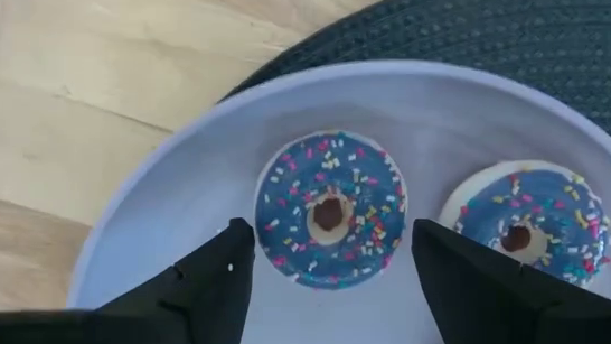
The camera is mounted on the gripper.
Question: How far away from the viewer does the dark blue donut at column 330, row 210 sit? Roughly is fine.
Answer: 10 cm

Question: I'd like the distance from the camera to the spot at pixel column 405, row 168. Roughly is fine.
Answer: 11 cm

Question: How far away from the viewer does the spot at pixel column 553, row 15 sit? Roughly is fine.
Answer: 11 cm

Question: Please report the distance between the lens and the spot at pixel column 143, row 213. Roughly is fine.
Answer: 10 cm

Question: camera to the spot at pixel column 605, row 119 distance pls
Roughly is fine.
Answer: 11 cm

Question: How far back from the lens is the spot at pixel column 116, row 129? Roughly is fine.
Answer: 12 cm

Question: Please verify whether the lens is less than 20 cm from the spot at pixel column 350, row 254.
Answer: yes

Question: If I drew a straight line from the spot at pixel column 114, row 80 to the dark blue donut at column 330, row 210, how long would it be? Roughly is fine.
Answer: 8 cm

